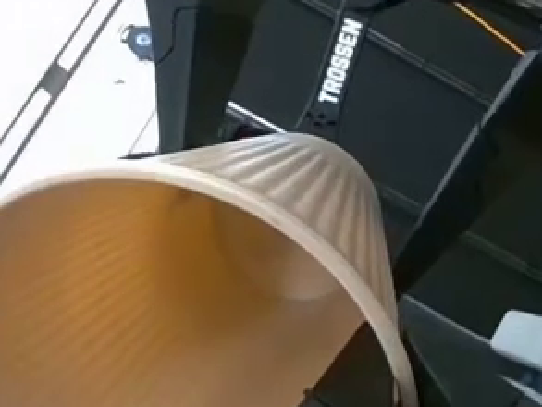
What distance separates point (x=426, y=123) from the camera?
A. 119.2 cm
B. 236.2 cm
B.

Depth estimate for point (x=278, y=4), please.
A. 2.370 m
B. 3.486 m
A.

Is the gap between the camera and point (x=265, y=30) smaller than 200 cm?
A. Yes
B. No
B.

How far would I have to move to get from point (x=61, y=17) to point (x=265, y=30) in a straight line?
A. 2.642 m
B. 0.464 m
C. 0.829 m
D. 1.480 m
C.

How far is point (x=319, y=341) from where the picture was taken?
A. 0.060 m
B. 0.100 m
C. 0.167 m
C.

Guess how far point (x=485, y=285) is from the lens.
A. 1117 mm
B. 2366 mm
B.

